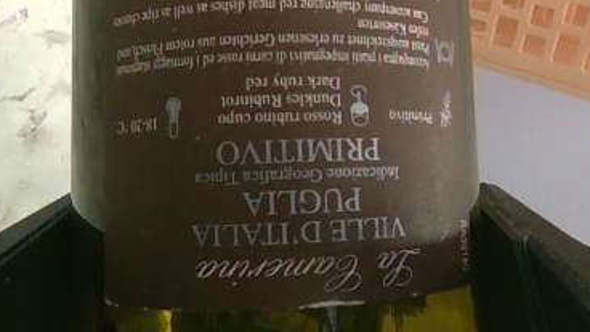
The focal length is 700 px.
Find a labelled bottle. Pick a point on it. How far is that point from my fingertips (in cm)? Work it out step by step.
Where the fingertips would meet: at (283, 197), depth ≈ 14.9 cm
Labelled bottle: at (274, 188), depth ≈ 9.7 cm
Ahead = object depth - fingertip depth = 9.7 - 14.9 = -5.2 cm
Right of the fingertips ≈ 0.1 cm
Down from the fingertips ≈ -0.8 cm
Straight-line distance = √(ahead² + right² + down²) = √((-5.2)² + 0.1² + (-0.8)²) = 5.3 cm
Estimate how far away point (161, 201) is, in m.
0.10
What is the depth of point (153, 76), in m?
0.10
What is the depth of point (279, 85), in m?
0.10
